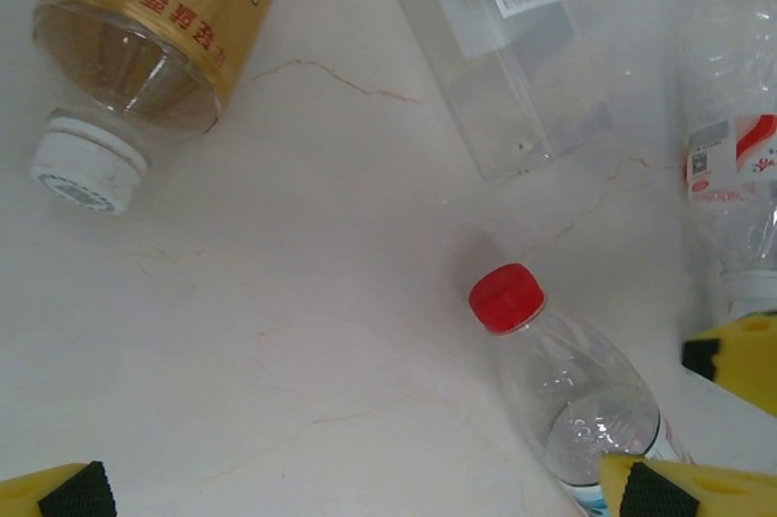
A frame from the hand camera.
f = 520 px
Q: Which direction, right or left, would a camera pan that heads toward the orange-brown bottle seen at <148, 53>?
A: Left
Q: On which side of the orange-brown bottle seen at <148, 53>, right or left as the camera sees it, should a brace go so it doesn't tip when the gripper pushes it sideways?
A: Left
